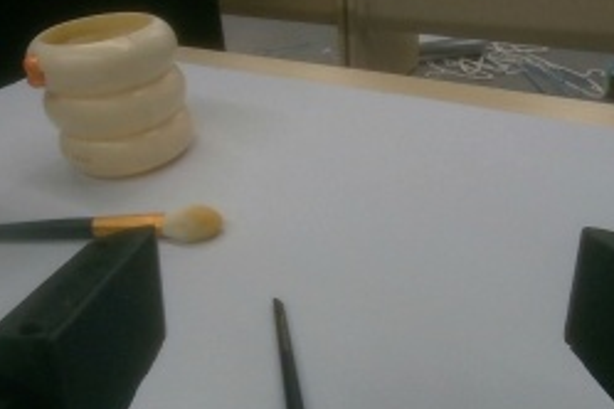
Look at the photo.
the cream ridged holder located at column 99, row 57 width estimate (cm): 9.7
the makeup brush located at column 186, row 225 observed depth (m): 0.322
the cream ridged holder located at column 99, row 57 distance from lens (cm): 34.5
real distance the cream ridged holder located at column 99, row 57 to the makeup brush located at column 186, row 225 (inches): 5.0
